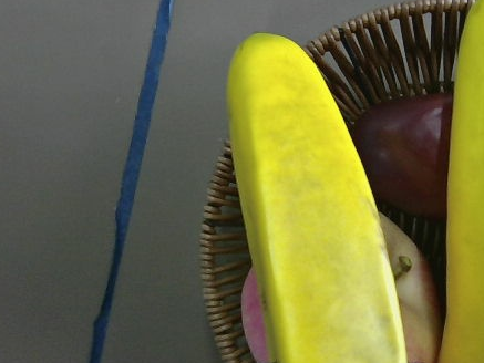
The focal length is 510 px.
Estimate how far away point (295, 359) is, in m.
0.126
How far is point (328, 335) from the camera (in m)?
0.128
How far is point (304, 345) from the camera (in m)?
0.127
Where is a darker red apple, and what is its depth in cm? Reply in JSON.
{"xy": [401, 135], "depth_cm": 21.9}
